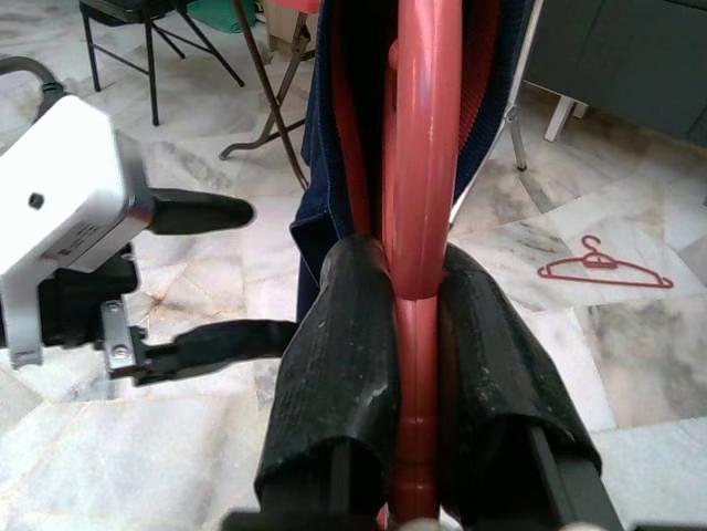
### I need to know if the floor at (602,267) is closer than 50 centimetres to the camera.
no

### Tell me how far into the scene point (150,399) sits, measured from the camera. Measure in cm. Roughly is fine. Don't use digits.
ninety-six centimetres

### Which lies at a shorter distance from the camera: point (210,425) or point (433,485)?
point (433,485)

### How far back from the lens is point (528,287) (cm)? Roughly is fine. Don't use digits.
one hundred twenty centimetres

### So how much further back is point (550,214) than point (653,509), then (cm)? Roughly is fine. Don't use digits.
fifty-five centimetres

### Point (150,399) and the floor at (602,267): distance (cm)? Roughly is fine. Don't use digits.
one hundred twenty centimetres

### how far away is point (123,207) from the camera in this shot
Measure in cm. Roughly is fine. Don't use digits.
fourteen centimetres

